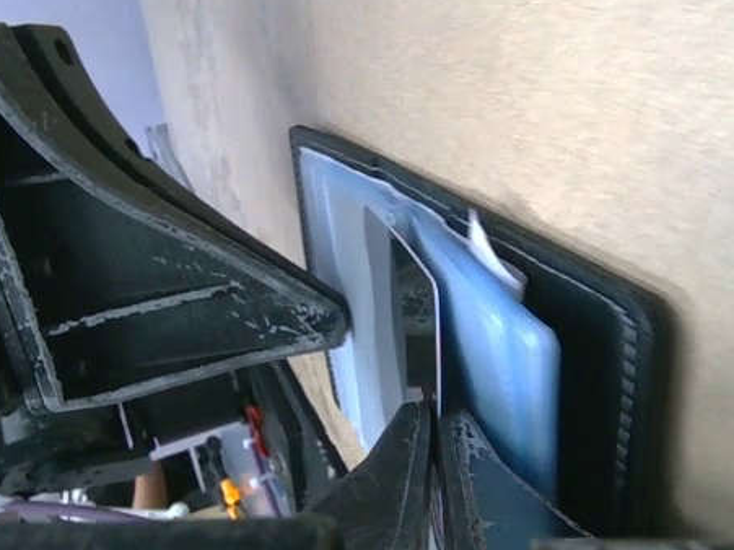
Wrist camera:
Seen from the camera, the spot at pixel [225, 397] lies further off than the spot at pixel [506, 251] by about 299 mm.
The camera is separated from the spot at pixel [131, 54] by 602 mm.
Given the spot at pixel [526, 114] and the spot at pixel [194, 375], the farther one from the lens is the spot at pixel [194, 375].
Of the spot at pixel [629, 479] and the spot at pixel [428, 25], the camera is closer to the spot at pixel [629, 479].
